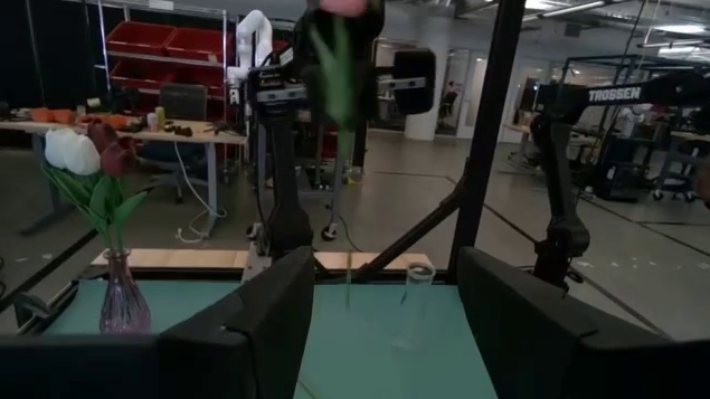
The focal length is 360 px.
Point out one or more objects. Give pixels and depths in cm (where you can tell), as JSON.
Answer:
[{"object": "held tulip", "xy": [337, 66], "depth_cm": 34.2}, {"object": "clear glass vase", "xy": [414, 310]}]

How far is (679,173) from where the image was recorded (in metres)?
4.94

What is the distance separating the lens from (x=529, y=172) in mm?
5684

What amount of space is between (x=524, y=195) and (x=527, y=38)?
7.505ft

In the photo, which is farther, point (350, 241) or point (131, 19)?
point (131, 19)

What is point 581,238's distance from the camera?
0.77m

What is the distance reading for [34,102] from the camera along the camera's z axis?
12.871ft

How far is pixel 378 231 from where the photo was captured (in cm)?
321.0

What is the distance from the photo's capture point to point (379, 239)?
10.049 feet

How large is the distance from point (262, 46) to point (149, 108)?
167.3 centimetres

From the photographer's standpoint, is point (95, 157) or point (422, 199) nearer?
point (95, 157)

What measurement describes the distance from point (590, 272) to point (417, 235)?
2.91m

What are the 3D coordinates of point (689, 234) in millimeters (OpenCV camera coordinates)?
(3806, 394, 4039)

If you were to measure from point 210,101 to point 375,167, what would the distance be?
2364 mm

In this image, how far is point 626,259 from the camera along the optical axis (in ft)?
10.62

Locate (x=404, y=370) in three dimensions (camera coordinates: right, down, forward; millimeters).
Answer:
(76, 263, 551)

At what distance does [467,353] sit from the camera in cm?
60.1

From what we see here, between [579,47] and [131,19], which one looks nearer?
[131,19]
